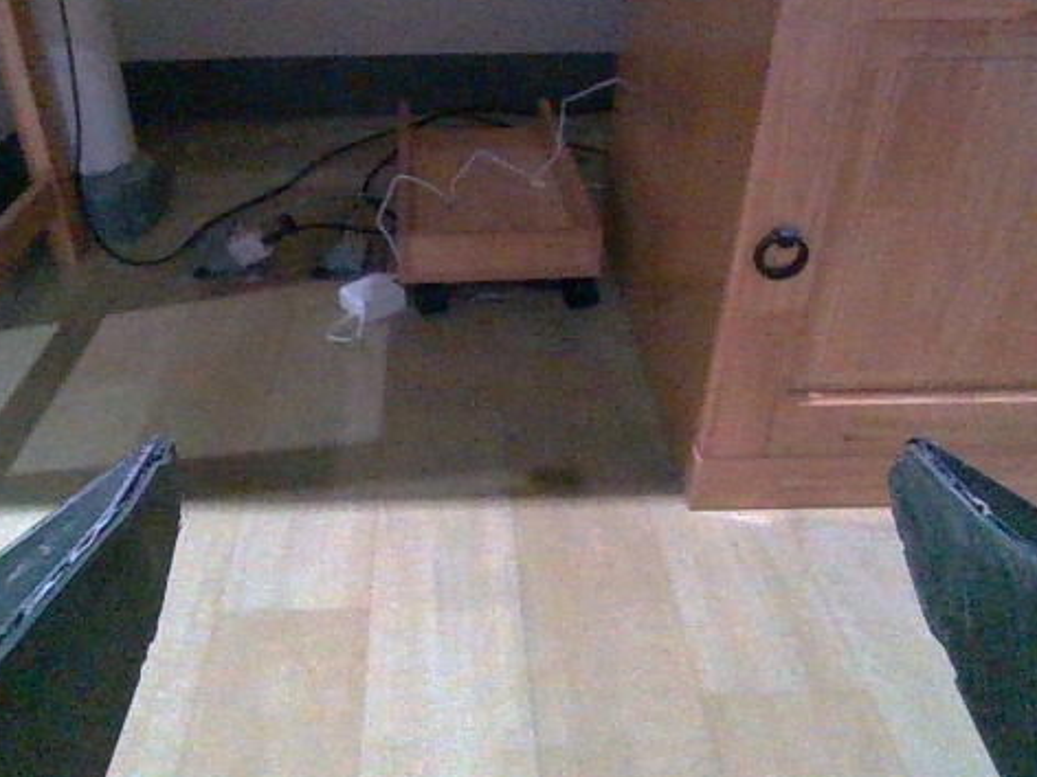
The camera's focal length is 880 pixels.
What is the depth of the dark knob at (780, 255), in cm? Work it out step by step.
Actual size ≈ 4.3 cm
Endpoints: (762, 274), (801, 235)
Size in the image = √((801 − 762)² + (274 − 235)²) = 55 px
Depth = focal length × actual size ÷ size in the image = 880 × 4.3 ÷ 55 = 68.8 cm
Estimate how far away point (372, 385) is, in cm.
103.0
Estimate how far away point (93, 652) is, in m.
0.081
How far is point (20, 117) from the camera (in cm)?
113.7
